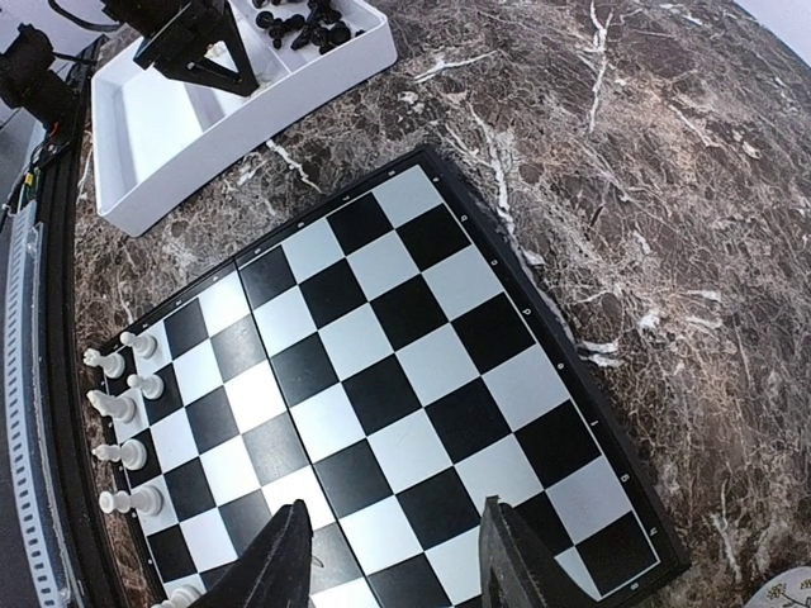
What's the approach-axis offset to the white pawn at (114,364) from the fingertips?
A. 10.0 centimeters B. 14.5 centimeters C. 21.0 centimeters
B
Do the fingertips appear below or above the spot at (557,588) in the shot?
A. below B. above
B
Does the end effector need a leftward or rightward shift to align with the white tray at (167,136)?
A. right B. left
B
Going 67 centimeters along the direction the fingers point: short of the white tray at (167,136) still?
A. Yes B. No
B
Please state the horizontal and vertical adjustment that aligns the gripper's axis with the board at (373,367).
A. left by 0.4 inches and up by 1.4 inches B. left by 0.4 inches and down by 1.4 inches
B
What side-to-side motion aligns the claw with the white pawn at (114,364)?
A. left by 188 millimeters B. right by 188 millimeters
A
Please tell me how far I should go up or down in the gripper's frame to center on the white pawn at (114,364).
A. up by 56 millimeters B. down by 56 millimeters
B
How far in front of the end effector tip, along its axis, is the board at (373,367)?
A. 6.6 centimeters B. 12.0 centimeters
B
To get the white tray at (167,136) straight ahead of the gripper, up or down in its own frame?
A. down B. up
B
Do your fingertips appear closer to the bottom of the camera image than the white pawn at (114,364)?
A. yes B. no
A
